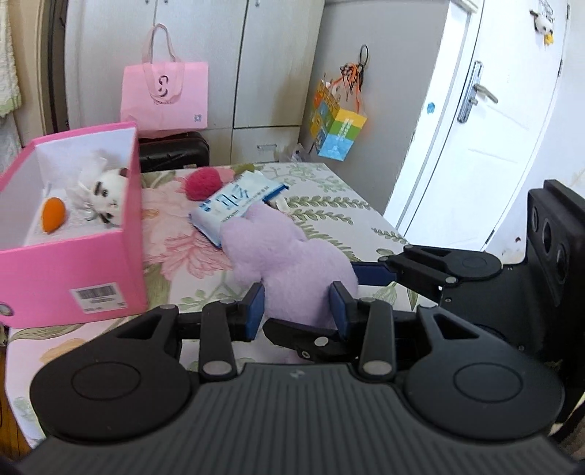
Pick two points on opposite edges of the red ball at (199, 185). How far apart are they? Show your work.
Real size ≈ 6.2 cm
Endpoints: (186, 195), (218, 172)
Apparent size = √((218 - 186)² + (195 - 172)²) = 39 px
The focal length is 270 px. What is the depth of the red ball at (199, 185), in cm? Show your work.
Depth = focal length · real size / apparent size = 270 · 6.2 / 39 = 42.9 cm
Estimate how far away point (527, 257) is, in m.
0.123
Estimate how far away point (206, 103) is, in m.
0.846
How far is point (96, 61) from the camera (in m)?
0.640
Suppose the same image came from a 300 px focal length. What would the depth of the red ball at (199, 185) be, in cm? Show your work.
Depth = focal length · real size / apparent size = 300 · 6.2 / 39 = 47.7 cm
